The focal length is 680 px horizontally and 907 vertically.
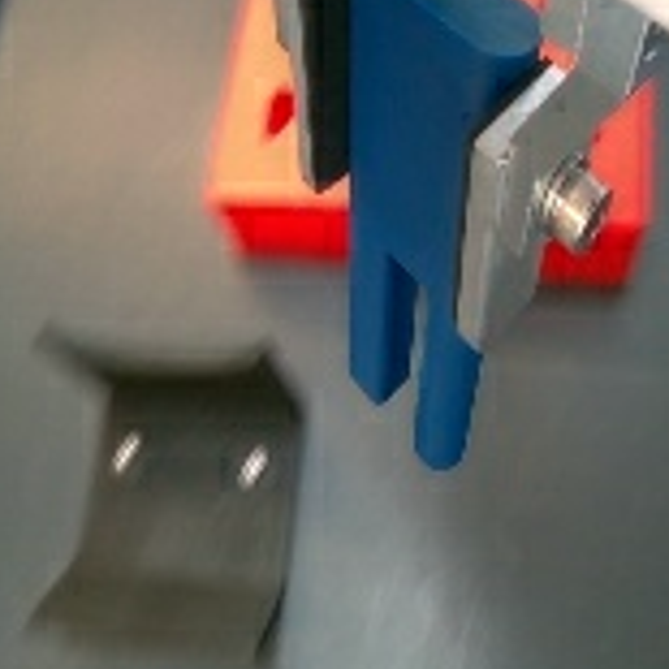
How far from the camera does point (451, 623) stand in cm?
33.1

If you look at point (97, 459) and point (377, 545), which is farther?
point (97, 459)

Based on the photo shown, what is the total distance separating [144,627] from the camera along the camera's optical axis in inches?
12.93

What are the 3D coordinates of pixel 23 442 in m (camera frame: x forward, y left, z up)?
(0.413, 0.185, -0.049)

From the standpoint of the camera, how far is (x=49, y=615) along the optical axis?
33.8 cm

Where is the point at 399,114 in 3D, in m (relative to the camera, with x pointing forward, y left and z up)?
(0.129, -0.013, 0.032)

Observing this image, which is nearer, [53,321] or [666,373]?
[666,373]

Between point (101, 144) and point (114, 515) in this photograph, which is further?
point (101, 144)

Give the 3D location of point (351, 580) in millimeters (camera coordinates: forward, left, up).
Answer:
(347, -9, -96)

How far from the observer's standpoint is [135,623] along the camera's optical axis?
13.01 inches

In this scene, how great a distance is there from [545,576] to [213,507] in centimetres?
17.6

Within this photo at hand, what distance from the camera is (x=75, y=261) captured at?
44.4 cm

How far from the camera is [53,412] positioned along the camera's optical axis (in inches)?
16.33

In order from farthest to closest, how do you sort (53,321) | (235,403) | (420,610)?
(53,321) > (235,403) > (420,610)

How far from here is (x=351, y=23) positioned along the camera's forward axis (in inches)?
5.09

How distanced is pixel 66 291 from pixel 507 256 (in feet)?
1.245

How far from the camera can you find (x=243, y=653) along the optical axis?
1.021ft

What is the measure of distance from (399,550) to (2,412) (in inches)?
9.94

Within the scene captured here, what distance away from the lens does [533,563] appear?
13.00 inches

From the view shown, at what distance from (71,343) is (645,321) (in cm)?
30.0

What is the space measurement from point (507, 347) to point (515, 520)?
0.072 meters

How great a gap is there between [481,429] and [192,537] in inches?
6.33

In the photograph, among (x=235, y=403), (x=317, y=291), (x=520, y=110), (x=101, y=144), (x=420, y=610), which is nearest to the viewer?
(x=520, y=110)
